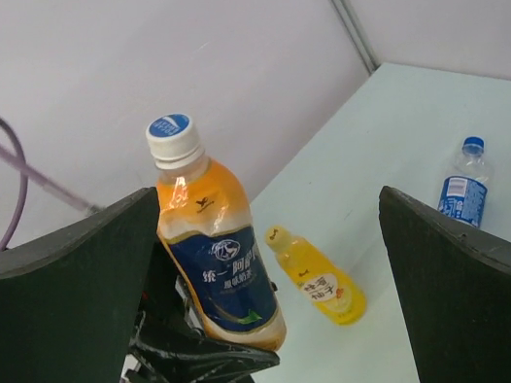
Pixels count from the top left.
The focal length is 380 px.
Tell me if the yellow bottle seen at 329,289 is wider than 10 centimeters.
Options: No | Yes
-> No
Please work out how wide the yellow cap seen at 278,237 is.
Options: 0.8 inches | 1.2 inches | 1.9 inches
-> 1.2 inches
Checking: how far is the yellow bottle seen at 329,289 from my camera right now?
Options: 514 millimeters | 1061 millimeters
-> 514 millimeters
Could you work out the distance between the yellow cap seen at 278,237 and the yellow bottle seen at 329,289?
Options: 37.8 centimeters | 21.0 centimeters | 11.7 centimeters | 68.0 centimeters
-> 11.7 centimeters
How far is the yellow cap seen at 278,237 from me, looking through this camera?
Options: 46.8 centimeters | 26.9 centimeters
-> 46.8 centimeters
